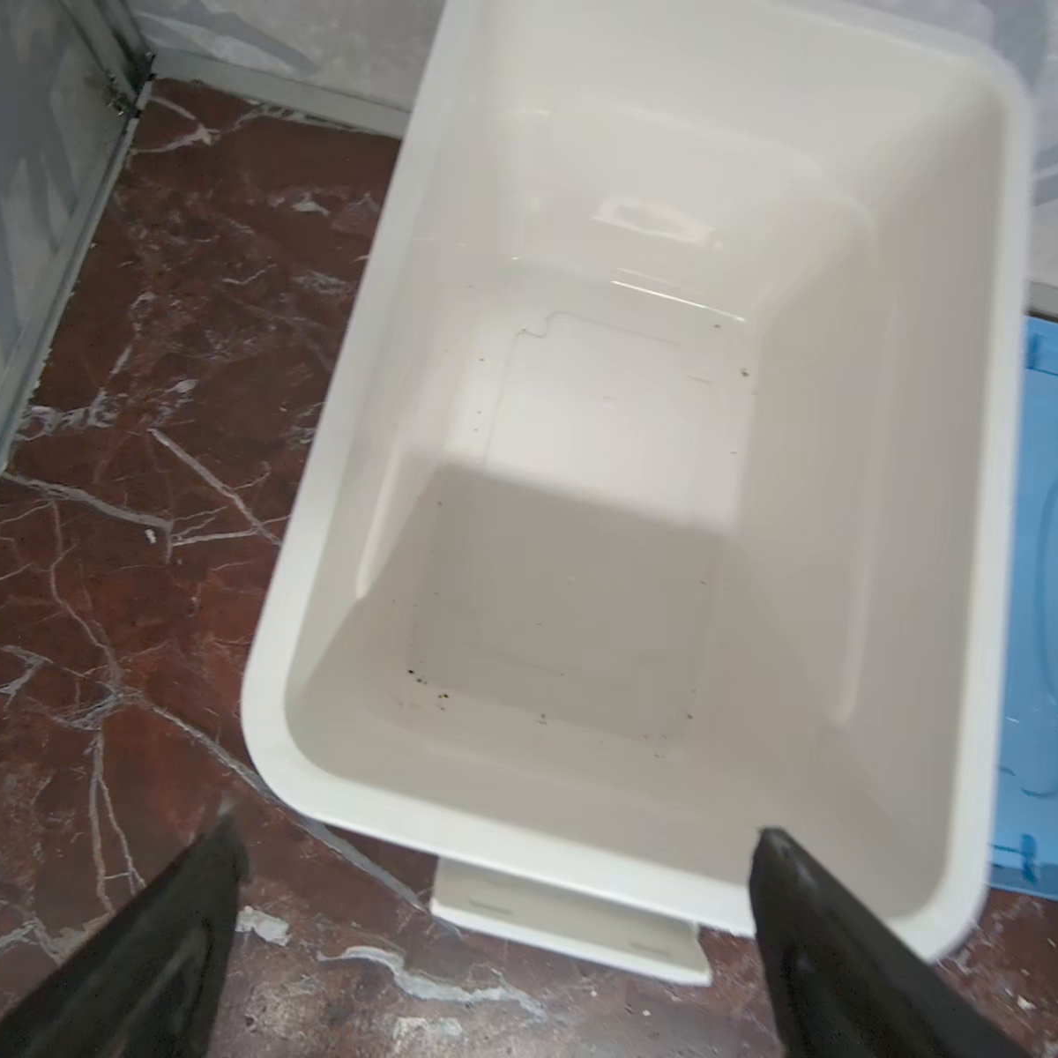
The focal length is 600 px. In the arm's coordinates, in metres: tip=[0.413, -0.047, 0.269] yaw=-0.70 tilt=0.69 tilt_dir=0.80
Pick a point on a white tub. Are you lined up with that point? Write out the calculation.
White tub: pixel (635, 607)
Spot straight below the gripper: (461, 726)
Error right in the picture ≈ 0.104 m
Error up in the picture ≈ 0.064 m
Picture right, in the arm's axes = (cos(yaw), sin(yaw)) = (cos(-0.70), sin(-0.70)) = (0.765, -0.644)
Picture up, in the arm's axes = (-sin(yaw), cos(yaw)) = (0.644, 0.765)
Move = error right × picture right + error up × picture up = 0.104 × (0.765, -0.644) + 0.064 × (0.644, 0.765) = (0.121, -0.018) m
Target = tip + move = (0.413, -0.047) + (0.121, -0.018) = (0.534, -0.065) m
Distance to move = √(0.121² + (-0.018)²) = 0.122 m
Lined up (within 0.02 m)? 0.122 ≥ 0.02, so no
